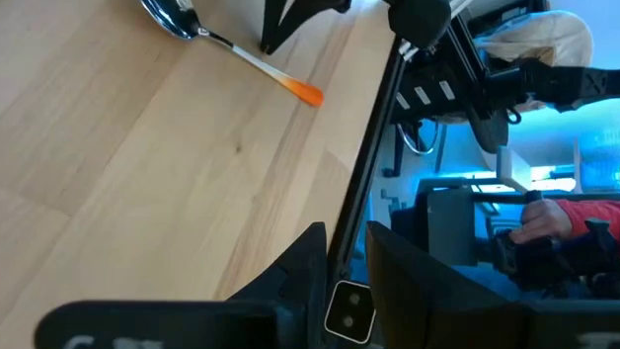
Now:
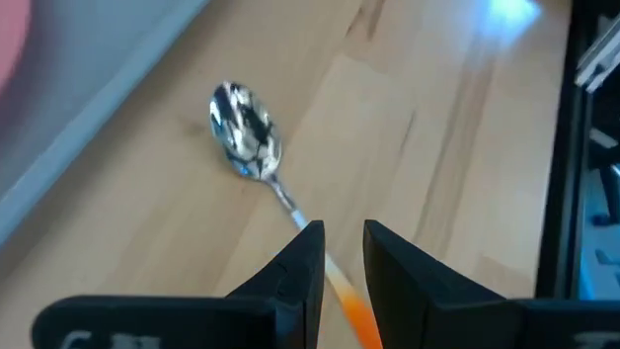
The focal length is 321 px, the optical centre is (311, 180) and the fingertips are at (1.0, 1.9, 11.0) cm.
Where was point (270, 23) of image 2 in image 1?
out of view
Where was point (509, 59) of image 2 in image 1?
[365, 21]
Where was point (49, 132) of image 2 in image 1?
out of view
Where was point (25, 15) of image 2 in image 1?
out of view
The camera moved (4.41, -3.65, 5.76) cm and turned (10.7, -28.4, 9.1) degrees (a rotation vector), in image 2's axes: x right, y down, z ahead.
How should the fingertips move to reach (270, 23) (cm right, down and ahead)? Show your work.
Same point in image 1: out of view, so can't triangulate
Depth by eye ≈ 21.8 cm
Right of the camera ≈ -2.9 cm
Down from the camera ≈ -10.8 cm
From the fingertips = (right, down, depth) - fingertips = (-2.9, -10.8, 21.8) - (1.0, 1.9, 11.0) = (-3.9, -12.7, 10.8) cm
Between the fingers? no
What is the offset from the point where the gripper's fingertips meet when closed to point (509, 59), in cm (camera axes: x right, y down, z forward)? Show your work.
Same point in image 1: (365, 21)
Lens distortion: small
Corrected for the turn = (365, 21) rotated by (-10.7, 28.4, -9.1) degrees = (519, 45)
Shift in y = 45 - 59 = -14 px
Pixels from centre = 45 - 180 = -135 px
Depth = (focal length · move down - pixels from centre · move ahead) / shift = (321 · (-3.65) - (-135) · 5.76) / (-14) = (-1171.65 - (-777.6)) / (-14) = -394.05 / (-14) = 28.1 cm
Right of the camera ≈ 17.6 cm
Down from the camera ≈ -10.7 cm
From the fingertips = (right, down, depth) - fingertips = (17.6, -10.7, 28.1) - (1.0, 1.9, 11.0) = (16.6, -12.6, 17.1) cm
Between the fingers? no
